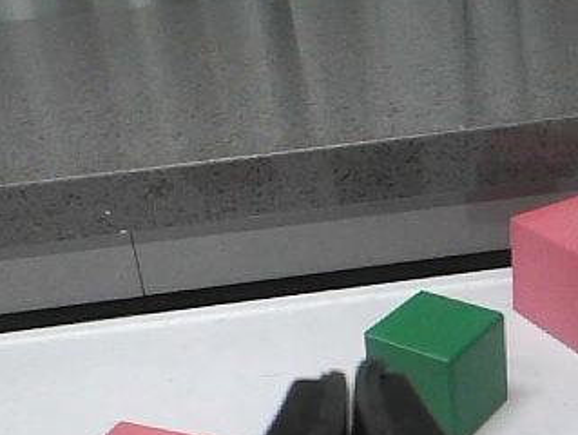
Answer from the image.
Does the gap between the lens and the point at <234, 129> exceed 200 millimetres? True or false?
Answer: true
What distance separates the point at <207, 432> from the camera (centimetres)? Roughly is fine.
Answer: About 44 centimetres.
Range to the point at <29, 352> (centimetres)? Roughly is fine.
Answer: Depth: 54 centimetres.
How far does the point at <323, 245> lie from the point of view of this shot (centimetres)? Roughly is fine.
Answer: Approximately 56 centimetres.
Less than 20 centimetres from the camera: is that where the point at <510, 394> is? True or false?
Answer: false
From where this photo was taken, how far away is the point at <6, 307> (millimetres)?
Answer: Somewhere near 574 millimetres.
